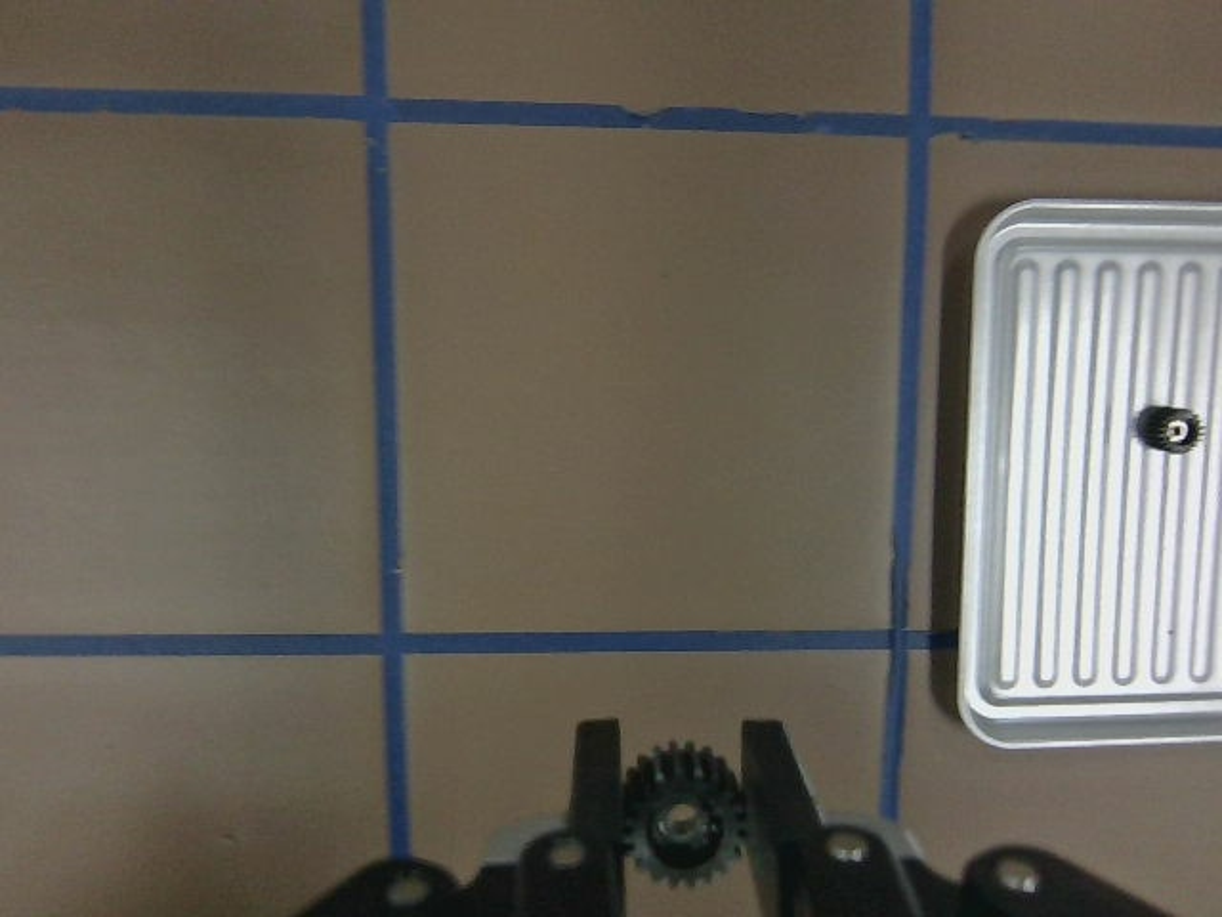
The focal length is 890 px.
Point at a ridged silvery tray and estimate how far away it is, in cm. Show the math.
Pixel: (1093, 621)
Edge pixels: (1090, 201), (1090, 744)
Apparent span = 744 - 201 = 543 px
True span ~ 26.2 cm
Distance from the camera = focal length * true span / apparent span = 890 * 26.2 / 543 = 42.9 cm
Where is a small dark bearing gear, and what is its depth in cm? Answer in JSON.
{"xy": [684, 822], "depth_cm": 14.3}
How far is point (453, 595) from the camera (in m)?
0.415
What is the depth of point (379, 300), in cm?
39.5
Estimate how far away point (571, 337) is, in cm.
40.2
